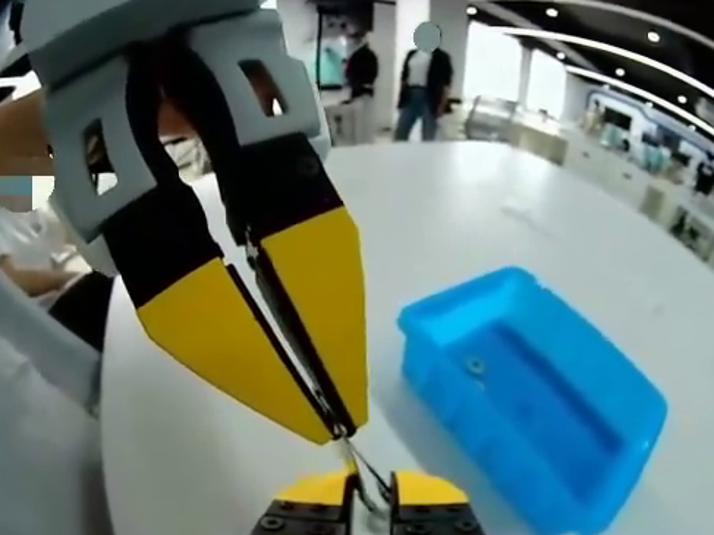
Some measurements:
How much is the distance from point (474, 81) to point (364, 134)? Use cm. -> 256.7cm or so.
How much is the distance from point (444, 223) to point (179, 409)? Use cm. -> 37.6cm or so.
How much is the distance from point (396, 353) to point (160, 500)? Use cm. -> 20.3cm or so.
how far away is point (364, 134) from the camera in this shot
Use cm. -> The depth is 222.9cm.
